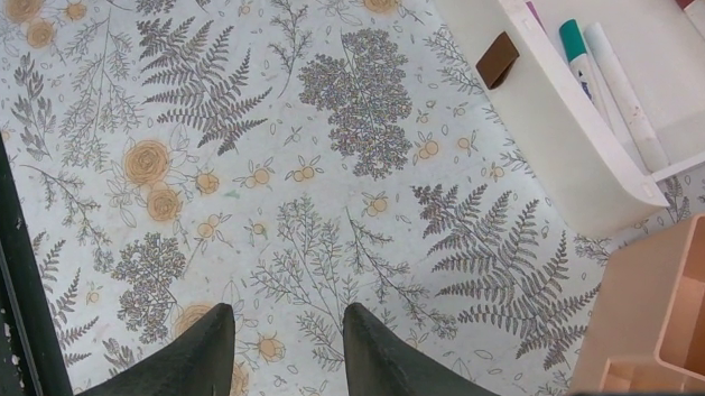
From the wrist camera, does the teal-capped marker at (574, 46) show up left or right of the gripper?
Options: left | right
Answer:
right
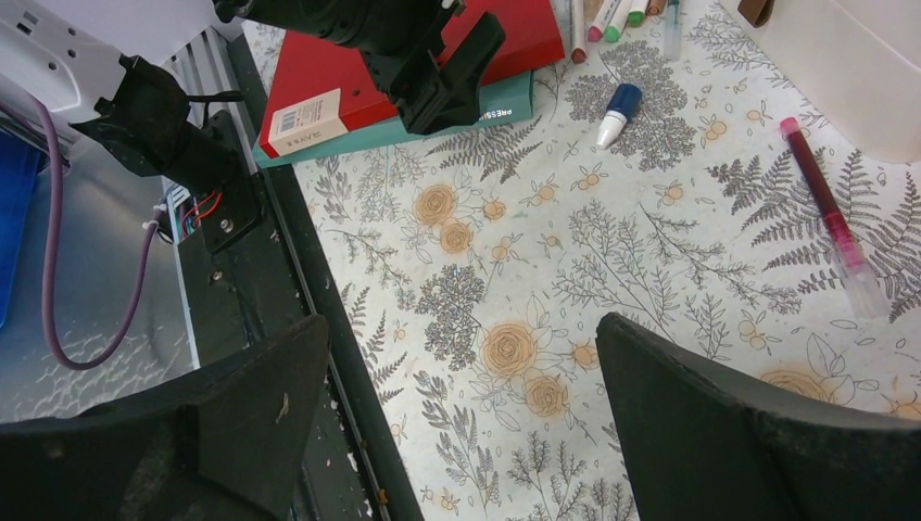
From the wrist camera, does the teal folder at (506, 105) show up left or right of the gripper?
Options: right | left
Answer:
right
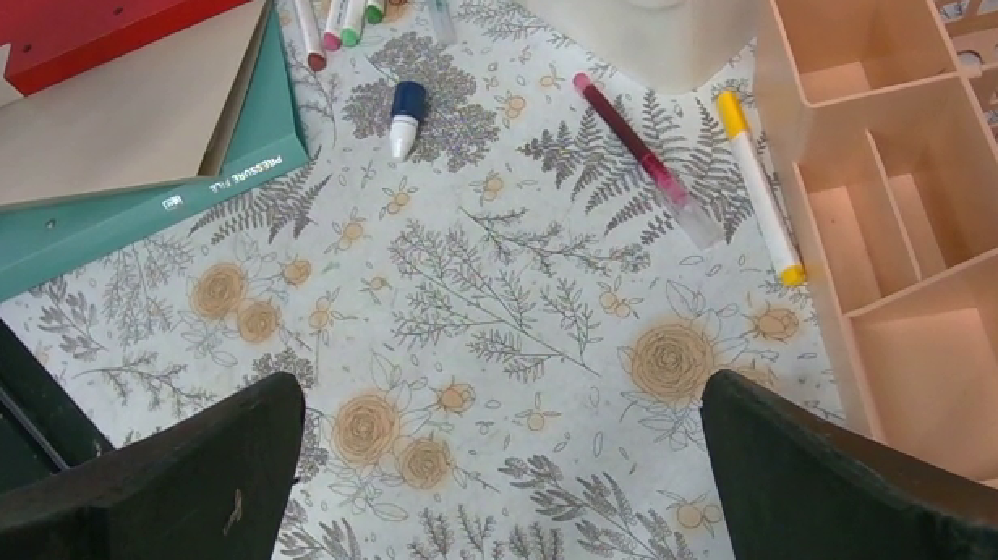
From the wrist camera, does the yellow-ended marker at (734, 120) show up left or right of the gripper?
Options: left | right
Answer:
right
